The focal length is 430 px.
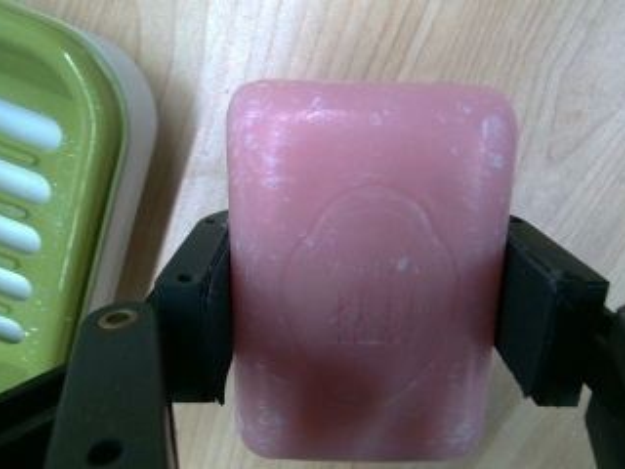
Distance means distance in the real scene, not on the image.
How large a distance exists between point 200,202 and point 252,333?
0.069 meters

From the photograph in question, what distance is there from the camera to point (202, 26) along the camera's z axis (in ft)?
0.401

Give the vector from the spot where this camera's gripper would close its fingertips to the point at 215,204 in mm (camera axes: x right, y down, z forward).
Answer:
(-42, -12, 26)

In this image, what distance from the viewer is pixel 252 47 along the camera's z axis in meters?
0.124

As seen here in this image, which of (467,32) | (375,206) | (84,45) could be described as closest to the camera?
(375,206)

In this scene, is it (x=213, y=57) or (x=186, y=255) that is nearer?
(x=186, y=255)

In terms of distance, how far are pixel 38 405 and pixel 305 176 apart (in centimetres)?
5.6

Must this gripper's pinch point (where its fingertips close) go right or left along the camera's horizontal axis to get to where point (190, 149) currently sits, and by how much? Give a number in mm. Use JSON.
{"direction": "left", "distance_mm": 49}

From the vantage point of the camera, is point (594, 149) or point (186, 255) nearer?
point (186, 255)

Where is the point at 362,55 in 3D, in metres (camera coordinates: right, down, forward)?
(0.015, -0.052, 0.123)

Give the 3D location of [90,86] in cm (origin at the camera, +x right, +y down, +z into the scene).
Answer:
(-4.9, -3.2, 9.3)

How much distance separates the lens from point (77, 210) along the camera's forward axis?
0.101m

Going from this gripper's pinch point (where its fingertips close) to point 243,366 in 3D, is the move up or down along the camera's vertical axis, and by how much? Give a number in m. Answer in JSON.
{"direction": "down", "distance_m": 0.024}

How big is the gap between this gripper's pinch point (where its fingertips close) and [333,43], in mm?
58

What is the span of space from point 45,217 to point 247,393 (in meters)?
0.090

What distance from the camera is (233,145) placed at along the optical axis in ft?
0.240

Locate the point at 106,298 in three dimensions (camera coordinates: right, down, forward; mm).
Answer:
(-62, 19, 128)

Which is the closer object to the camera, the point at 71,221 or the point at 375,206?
the point at 375,206

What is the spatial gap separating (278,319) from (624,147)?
4.73 inches

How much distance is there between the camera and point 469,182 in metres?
0.071

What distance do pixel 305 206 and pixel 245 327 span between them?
0.088 feet

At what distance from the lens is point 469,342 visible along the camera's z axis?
0.079m

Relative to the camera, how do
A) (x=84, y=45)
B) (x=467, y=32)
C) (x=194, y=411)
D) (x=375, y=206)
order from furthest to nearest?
(x=194, y=411), (x=467, y=32), (x=84, y=45), (x=375, y=206)

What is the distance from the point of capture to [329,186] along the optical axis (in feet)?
0.234

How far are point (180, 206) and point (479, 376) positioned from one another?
0.102 meters

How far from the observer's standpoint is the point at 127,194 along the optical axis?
113mm

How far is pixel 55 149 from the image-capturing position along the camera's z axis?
0.408 feet
